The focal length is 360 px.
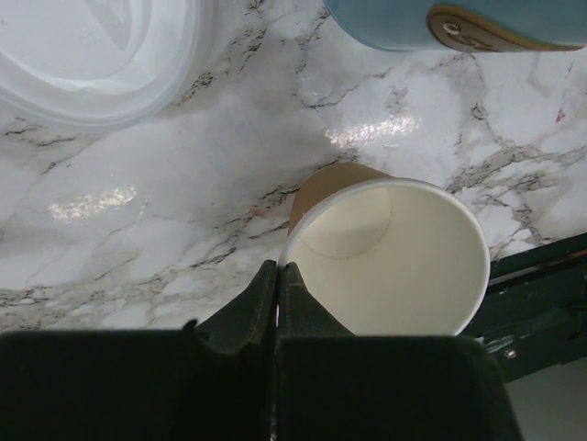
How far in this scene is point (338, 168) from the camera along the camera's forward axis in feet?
0.687

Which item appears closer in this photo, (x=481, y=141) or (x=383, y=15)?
(x=383, y=15)

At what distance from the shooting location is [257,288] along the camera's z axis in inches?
4.38

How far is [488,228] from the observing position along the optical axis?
0.277 metres

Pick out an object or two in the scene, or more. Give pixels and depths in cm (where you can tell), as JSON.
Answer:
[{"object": "clear plastic lid", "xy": [92, 55]}, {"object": "takeout coffee", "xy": [394, 257], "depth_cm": 20.4}]

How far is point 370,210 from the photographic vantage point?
0.213m

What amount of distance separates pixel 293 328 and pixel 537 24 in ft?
0.338

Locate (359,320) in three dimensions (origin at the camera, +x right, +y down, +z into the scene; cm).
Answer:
(3.3, 4.9, 18.4)

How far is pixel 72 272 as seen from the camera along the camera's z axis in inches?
8.19

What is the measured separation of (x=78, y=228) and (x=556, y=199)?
1.115 feet

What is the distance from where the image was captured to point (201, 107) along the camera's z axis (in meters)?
0.189

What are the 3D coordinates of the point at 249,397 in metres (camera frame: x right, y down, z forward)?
(-0.008, 0.028, 0.059)

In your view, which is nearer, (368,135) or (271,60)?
(271,60)

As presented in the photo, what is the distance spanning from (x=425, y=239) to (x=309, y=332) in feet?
0.406

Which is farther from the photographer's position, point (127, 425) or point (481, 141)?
point (481, 141)

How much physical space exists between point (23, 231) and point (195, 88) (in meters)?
0.121

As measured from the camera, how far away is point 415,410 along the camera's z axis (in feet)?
0.097

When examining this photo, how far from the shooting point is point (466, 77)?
221mm
